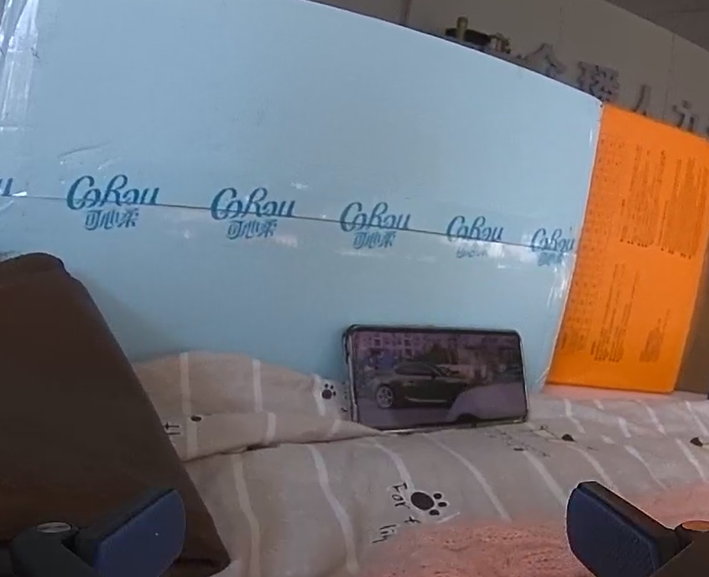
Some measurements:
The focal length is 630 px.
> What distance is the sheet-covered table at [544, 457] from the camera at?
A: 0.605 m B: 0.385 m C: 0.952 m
B
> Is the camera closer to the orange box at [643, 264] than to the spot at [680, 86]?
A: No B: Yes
B
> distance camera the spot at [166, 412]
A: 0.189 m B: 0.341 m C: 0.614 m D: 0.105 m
B
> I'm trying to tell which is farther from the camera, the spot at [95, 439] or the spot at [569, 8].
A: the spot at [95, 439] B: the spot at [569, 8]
B
